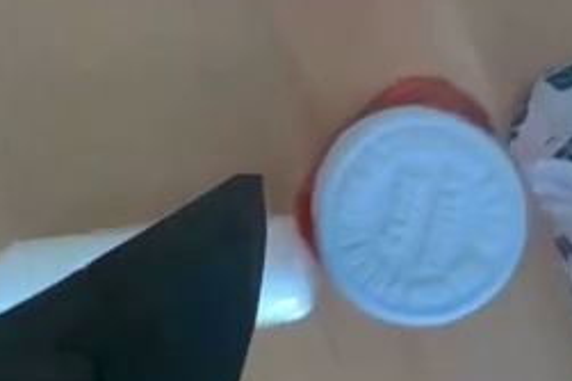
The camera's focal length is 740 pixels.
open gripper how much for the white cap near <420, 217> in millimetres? about 30 millimetres
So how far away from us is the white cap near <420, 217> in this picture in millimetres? about 104 millimetres
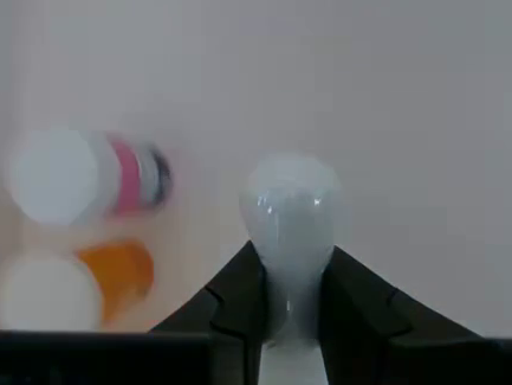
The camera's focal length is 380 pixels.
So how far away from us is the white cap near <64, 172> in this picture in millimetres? about 145 millimetres
